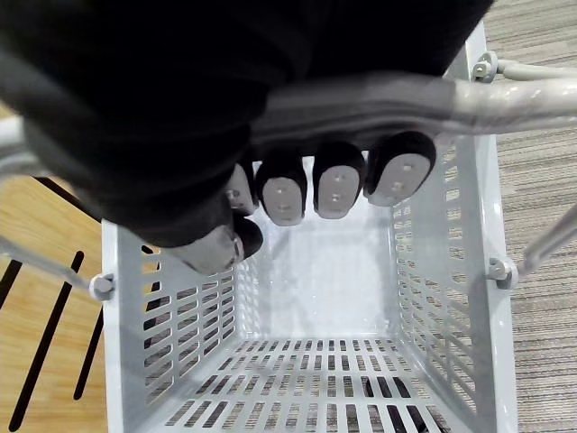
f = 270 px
### point 388,181 or point 392,376 nearer to camera
I'd say point 388,181.

### Give the depth of point 172,324 relative to the camera.
Somewhere near 24.4 cm.

### depth from camera for point 388,335
Its depth is about 34.6 cm.

### What's the depth of point 493,109 in this frame?
It's roughly 6.6 cm from the lens.

### Tell me the distance between point 388,335 and point 172,324.
Somewhere around 26.0 cm.

